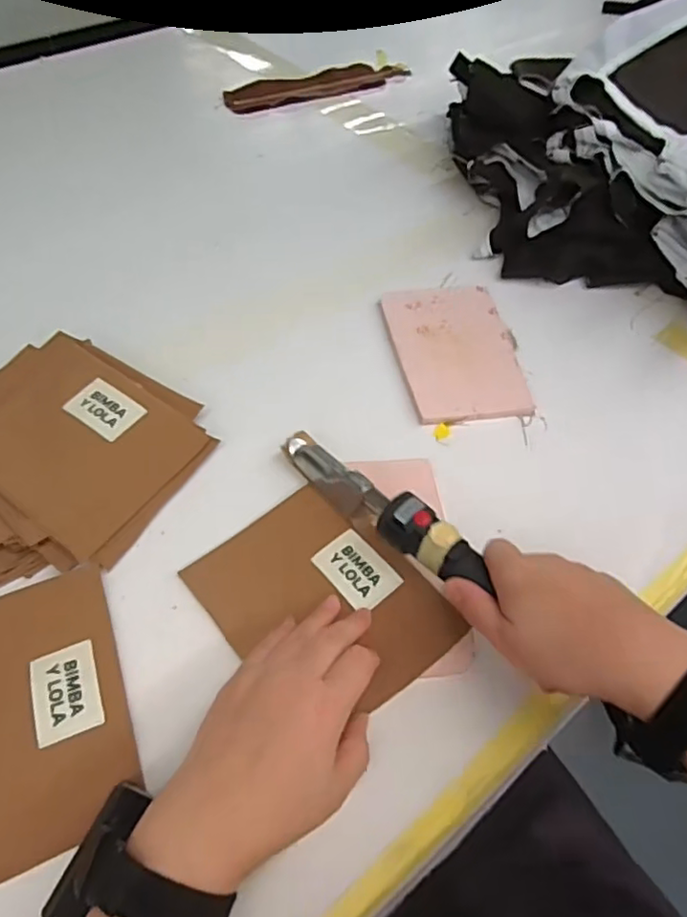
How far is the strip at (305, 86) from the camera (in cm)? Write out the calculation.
Edges: (223, 102), (405, 67)
Physical size ~ 30.1 cm
Size in the image = sqrt((405 - 223)**2 + (102 - 67)**2) = 185 px
Focal length ~ 610 px
Depth = focal length * physical size / size in the image = 610 * 30.1 / 185 = 99.2 cm
